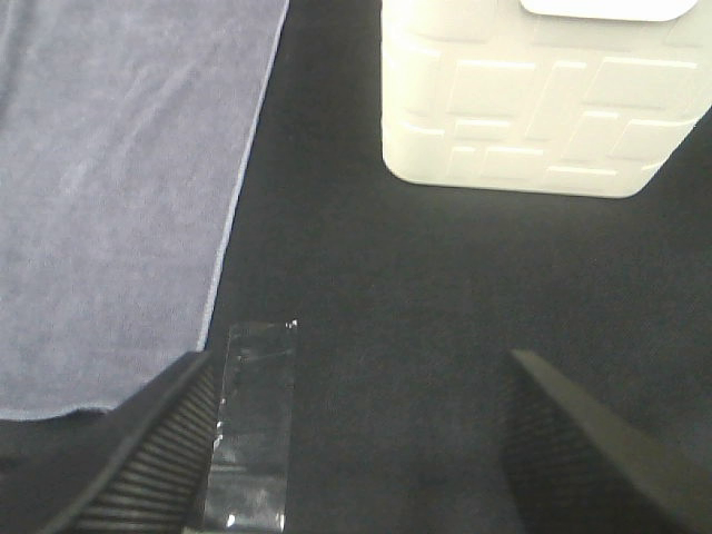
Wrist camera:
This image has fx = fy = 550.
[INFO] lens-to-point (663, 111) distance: 14.2 inches
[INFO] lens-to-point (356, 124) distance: 19.6 inches
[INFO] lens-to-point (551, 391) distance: 3.9 inches
